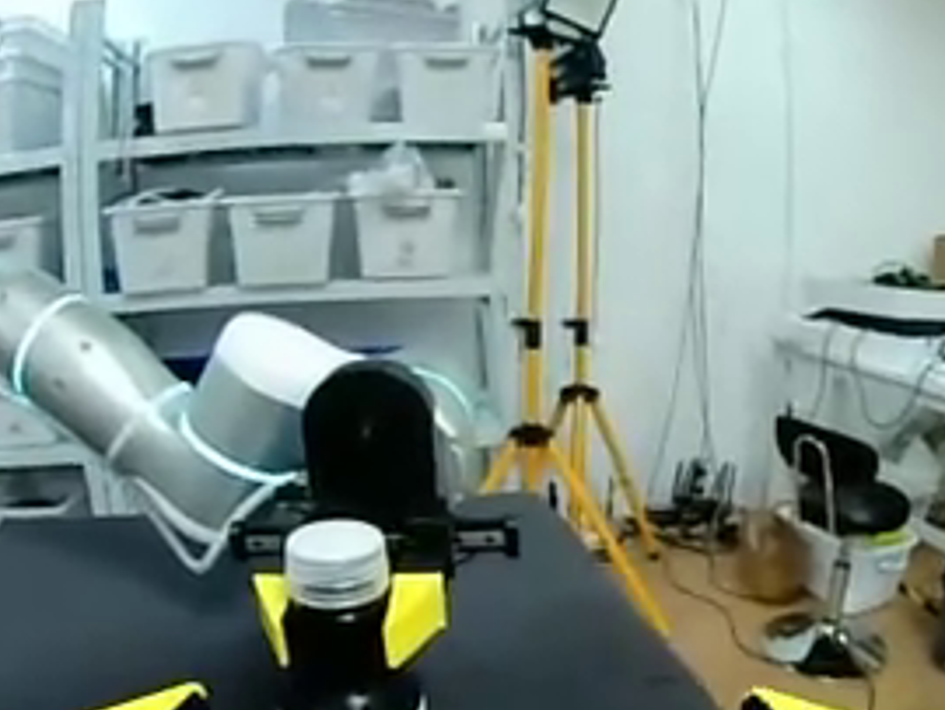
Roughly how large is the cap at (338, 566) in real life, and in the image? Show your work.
True size ~ 3.8 cm
Edge pixels: (285, 566), (386, 566)
Size in the image = 386 - 285 = 101 px
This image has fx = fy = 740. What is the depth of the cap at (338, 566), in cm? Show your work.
Depth = focal length * true size / size in the image = 740 * 3.8 / 101 = 27.8 cm
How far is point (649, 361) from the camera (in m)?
2.58
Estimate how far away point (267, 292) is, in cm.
178.5
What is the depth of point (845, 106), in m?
2.43
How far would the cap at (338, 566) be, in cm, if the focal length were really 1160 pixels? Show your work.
Depth = focal length * true size / size in the image = 1160 * 3.8 / 101 = 43.6 cm
